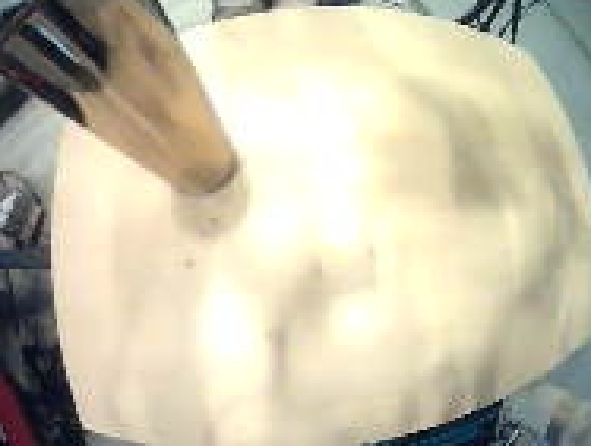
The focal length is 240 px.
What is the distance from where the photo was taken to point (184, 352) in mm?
265

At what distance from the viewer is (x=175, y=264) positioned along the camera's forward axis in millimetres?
288

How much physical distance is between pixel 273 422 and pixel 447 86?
60.4 centimetres

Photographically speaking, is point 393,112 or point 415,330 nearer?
point 415,330

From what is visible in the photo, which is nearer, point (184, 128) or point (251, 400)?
point (184, 128)

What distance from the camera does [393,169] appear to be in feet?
1.054

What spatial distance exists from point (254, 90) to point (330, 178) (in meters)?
0.183

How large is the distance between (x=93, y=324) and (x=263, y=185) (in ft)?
1.131

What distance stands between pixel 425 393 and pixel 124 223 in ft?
1.662

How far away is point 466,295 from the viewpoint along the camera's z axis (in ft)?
0.951

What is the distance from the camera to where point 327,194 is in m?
0.311

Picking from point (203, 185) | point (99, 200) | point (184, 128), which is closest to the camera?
point (184, 128)

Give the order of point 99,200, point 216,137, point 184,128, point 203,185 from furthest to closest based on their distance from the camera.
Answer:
point 99,200 > point 203,185 > point 216,137 > point 184,128

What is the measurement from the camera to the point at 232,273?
0.288m

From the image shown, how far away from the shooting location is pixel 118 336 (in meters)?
0.263

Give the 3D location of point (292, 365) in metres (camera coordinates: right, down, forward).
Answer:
(0.000, 0.180, 0.267)

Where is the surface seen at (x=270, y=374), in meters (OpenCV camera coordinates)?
(-0.028, 0.195, 0.264)

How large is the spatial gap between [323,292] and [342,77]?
0.326 meters

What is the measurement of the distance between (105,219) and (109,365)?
0.235m

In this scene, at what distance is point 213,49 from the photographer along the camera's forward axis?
362 mm

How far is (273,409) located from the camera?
25.3 cm

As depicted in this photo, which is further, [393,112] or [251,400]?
[393,112]

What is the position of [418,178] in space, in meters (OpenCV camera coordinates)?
(0.174, -0.065, 0.320)
